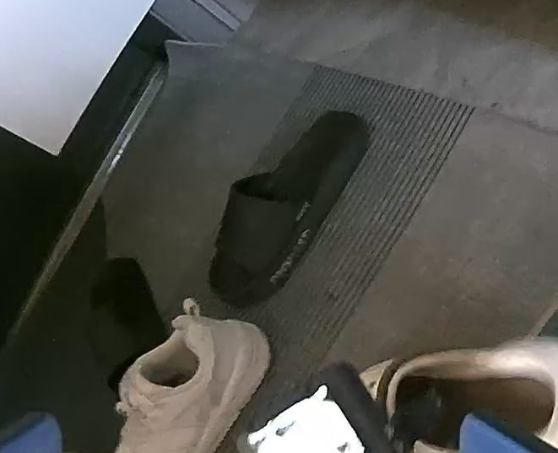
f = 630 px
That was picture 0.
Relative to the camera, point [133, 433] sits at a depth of 73 centimetres.
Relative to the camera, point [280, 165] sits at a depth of 82 centimetres.
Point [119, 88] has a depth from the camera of 123 centimetres.
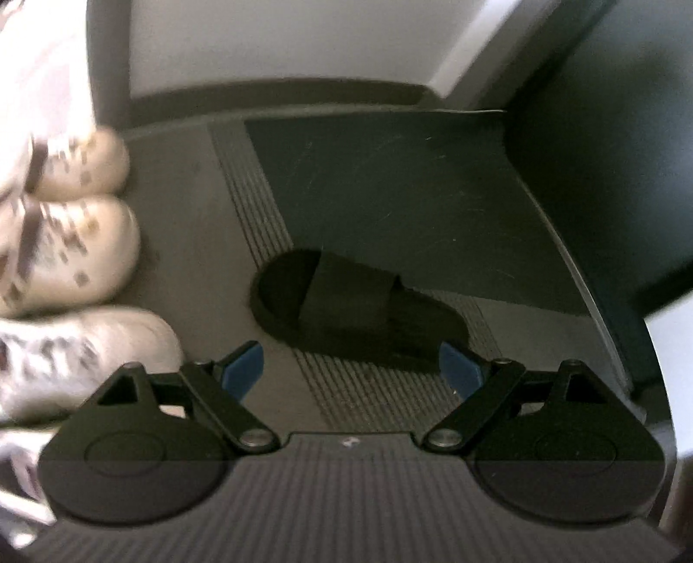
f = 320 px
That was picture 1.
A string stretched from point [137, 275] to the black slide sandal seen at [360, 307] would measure 27 centimetres.
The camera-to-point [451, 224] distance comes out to 56 centimetres.
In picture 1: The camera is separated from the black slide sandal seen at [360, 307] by 38 centimetres.
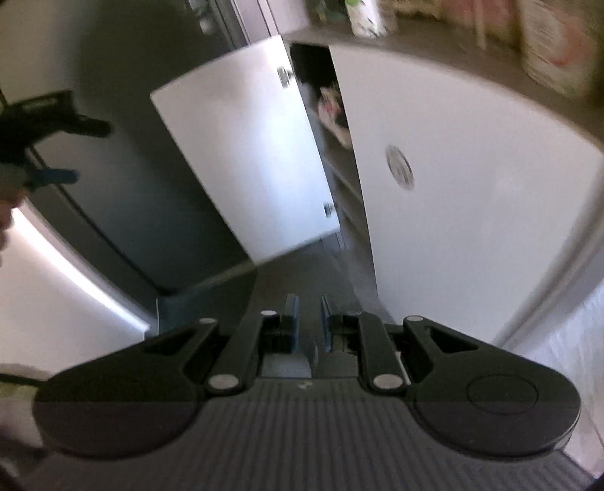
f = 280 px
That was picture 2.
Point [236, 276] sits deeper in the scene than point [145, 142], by 45 centimetres.
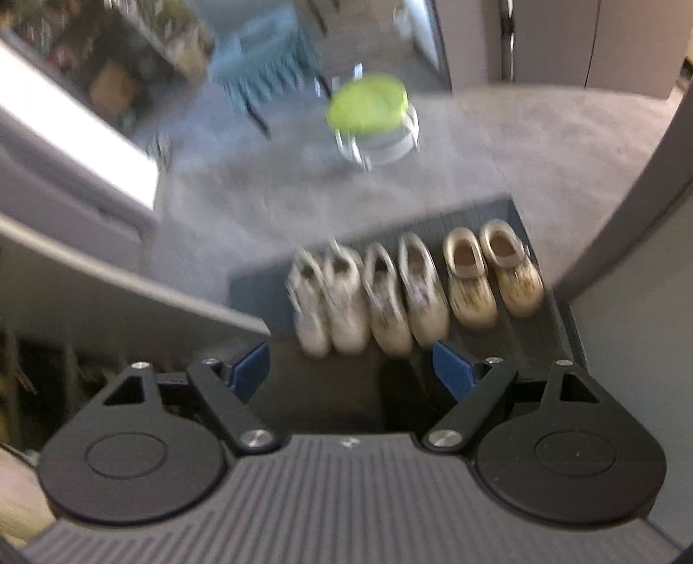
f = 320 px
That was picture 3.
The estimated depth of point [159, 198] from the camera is 139 centimetres.
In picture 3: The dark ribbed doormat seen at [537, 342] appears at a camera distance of 65 centimetres.
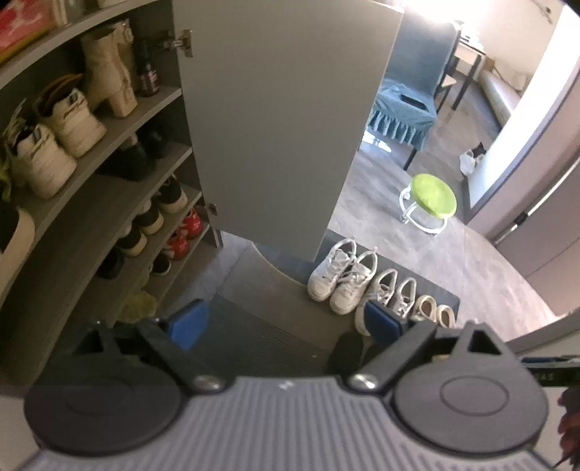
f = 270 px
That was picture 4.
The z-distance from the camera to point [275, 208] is 74 centimetres.
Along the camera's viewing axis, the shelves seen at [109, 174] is 56 centimetres out.
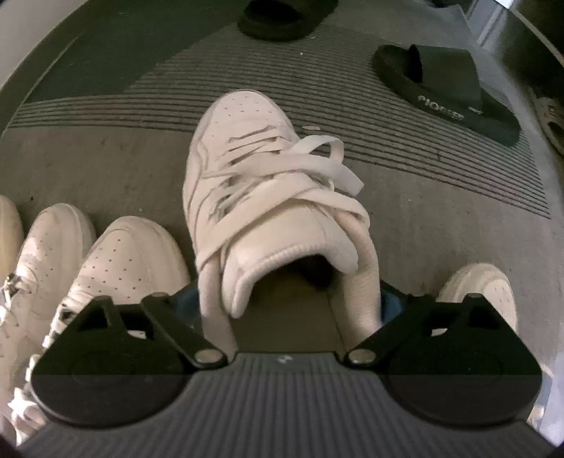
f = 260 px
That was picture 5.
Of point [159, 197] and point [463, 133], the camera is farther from point [463, 133].
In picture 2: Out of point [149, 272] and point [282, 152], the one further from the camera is point [149, 272].
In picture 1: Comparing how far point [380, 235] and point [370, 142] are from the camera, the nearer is point [380, 235].
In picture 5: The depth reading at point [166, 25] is 36 centimetres.
